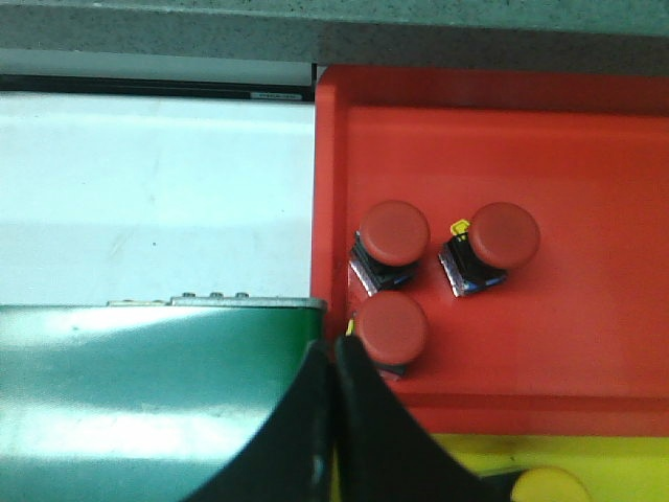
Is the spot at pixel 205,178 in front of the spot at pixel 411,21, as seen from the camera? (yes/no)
No

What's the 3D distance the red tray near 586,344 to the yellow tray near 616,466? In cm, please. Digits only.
7.1

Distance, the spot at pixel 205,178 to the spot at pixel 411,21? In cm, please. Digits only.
17.3

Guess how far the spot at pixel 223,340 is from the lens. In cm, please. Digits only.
25.9

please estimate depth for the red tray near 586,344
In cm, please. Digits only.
32.8

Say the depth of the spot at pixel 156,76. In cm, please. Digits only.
38.2

